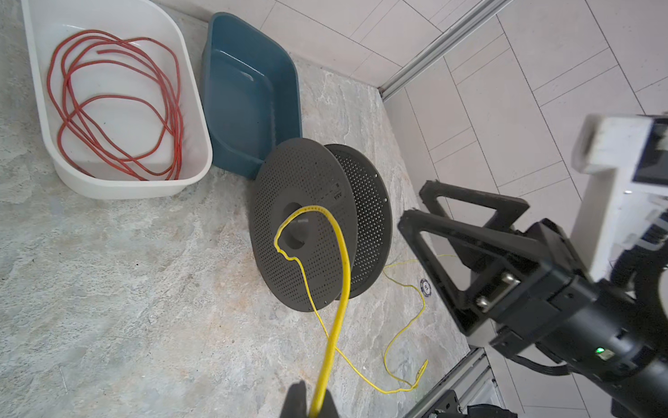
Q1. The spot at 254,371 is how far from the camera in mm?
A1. 375 mm

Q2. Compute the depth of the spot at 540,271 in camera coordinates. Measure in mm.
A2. 177 mm

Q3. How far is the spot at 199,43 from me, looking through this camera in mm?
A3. 504 mm

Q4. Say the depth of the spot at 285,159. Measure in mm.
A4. 384 mm

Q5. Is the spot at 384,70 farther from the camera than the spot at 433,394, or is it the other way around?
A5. The spot at 384,70

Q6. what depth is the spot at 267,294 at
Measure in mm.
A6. 426 mm

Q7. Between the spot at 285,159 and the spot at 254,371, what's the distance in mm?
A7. 258 mm

